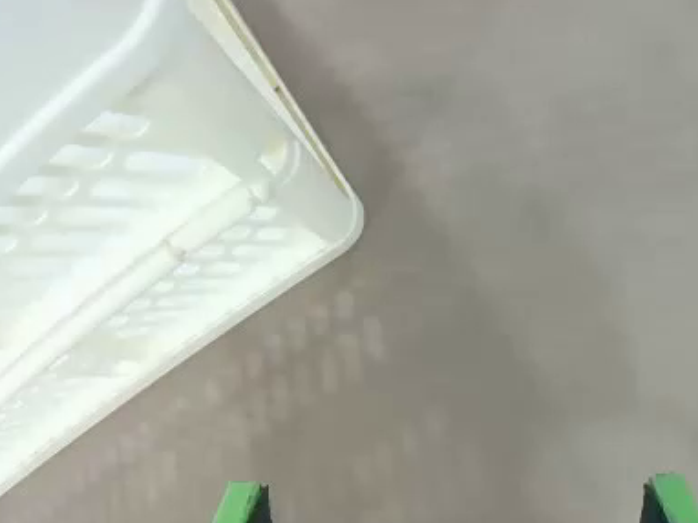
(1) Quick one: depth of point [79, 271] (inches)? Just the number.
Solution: 6.9
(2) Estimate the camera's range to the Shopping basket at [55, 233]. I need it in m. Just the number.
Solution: 0.152
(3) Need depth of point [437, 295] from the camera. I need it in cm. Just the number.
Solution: 25.6
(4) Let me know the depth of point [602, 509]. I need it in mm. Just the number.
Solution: 224
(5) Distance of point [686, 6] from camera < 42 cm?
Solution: Yes.
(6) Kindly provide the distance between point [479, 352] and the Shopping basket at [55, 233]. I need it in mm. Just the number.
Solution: 160
